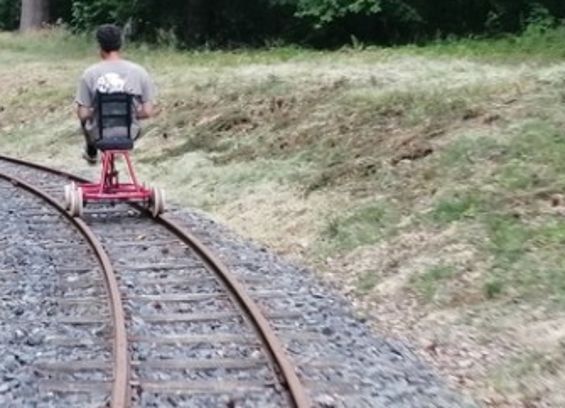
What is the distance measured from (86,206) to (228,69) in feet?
26.7

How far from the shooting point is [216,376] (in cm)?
681

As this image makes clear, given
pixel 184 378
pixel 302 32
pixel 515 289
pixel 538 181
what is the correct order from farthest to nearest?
pixel 302 32, pixel 538 181, pixel 515 289, pixel 184 378

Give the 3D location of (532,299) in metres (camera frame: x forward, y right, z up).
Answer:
(8.27, 1.91, -0.74)

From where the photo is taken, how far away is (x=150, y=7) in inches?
1131

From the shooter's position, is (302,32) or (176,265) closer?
(176,265)

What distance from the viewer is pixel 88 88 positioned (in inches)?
451

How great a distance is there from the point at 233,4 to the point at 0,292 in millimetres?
19400

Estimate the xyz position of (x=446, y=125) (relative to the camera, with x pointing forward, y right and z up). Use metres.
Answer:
(13.09, 1.98, 0.95)

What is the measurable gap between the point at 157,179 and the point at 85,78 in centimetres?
432

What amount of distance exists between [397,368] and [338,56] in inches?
559

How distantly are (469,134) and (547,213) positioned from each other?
9.53ft

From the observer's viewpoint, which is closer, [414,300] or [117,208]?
[414,300]

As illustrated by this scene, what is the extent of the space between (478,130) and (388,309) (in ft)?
13.3

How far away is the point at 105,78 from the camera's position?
11.4 m

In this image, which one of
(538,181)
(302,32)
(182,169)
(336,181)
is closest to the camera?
(538,181)

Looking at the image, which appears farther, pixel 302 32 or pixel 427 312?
pixel 302 32

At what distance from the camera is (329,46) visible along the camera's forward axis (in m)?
25.2

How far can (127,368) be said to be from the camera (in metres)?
6.56

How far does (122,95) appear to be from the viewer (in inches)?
452

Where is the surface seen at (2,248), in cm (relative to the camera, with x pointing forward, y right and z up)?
(1077, -292, -46)

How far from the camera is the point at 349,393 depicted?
6667 mm

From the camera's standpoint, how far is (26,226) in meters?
11.8
